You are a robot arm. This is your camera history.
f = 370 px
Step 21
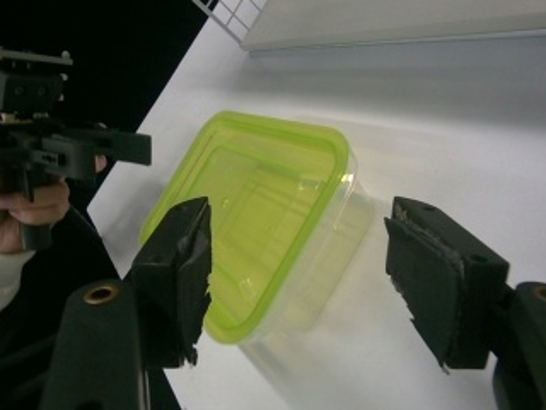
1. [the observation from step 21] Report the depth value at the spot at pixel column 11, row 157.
24.9 centimeters, roughly.
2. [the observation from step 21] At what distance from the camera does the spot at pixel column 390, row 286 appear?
17.8 centimeters from the camera.
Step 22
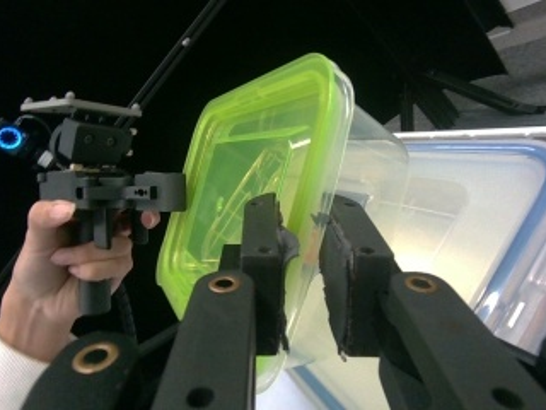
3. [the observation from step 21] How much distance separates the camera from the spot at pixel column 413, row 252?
Roughly 8.8 centimeters from the viewpoint.
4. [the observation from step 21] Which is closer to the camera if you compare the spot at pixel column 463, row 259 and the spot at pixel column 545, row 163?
The spot at pixel column 463, row 259 sits closer.
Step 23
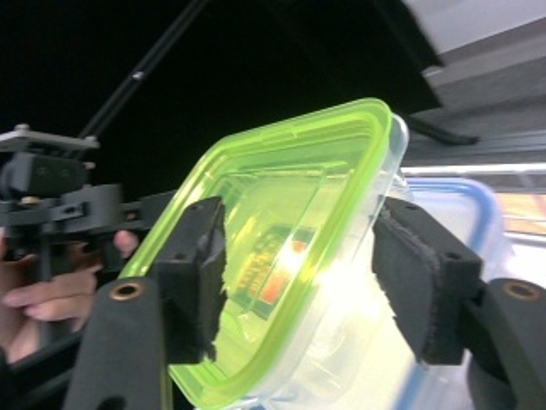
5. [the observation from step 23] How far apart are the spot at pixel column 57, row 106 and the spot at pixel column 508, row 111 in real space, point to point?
155.3 centimeters or so.
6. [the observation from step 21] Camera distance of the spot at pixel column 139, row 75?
It's roughly 106.4 centimeters from the lens.
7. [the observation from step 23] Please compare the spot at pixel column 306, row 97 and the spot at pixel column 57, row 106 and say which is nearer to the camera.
The closer one is the spot at pixel column 57, row 106.
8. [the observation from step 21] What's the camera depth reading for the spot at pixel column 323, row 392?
About 17.7 centimeters from the camera.
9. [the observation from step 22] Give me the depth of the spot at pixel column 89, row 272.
It's 27.9 centimeters away.
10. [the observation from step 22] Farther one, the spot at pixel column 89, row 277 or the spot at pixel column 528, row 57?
The spot at pixel column 528, row 57, I'd say.
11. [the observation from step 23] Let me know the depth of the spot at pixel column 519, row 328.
Approximately 5.7 centimeters.
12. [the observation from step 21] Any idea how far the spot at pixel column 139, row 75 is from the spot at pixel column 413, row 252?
Just about 112.9 centimeters.
